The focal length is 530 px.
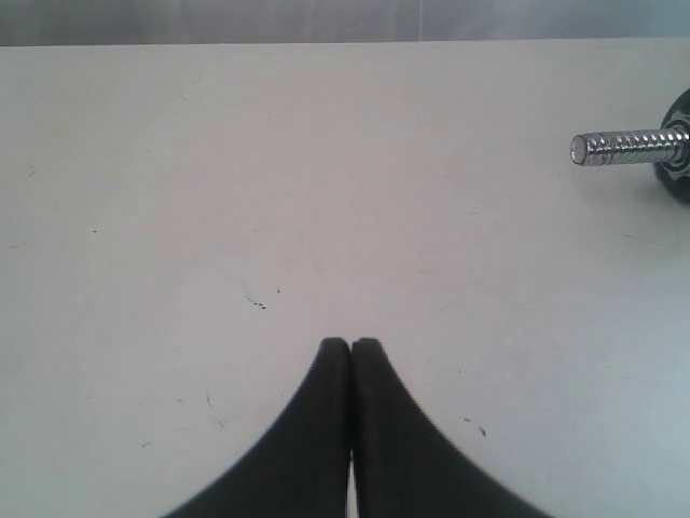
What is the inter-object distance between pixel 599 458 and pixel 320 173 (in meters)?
0.291

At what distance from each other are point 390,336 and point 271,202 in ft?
0.529

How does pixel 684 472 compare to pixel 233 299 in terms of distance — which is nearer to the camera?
pixel 684 472

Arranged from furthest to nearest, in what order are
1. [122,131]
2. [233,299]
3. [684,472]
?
1. [122,131]
2. [233,299]
3. [684,472]

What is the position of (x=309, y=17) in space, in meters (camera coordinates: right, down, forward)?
(-0.045, -0.293, 0.721)

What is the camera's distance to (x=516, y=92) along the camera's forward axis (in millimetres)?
569

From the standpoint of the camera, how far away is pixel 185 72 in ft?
2.034

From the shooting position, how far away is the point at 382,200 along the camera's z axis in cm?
42.3

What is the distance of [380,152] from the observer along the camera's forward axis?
480 millimetres

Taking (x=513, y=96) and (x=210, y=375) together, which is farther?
(x=513, y=96)

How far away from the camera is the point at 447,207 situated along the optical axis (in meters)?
0.415

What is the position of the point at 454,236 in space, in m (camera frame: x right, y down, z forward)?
(0.081, 0.001, 0.387)

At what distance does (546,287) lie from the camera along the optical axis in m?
0.347

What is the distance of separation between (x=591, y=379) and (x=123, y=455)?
24.8cm

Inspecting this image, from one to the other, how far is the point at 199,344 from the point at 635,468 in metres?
0.236

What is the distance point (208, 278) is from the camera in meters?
0.357

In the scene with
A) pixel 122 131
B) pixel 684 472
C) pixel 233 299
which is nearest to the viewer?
pixel 684 472

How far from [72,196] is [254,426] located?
26.6 cm

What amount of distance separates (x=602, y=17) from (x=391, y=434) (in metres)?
0.791

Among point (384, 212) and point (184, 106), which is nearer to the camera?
point (384, 212)

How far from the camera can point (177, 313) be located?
0.334 meters

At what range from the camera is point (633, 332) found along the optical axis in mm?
318

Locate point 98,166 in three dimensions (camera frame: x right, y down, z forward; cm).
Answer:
(-21.3, -5.9, 46.5)
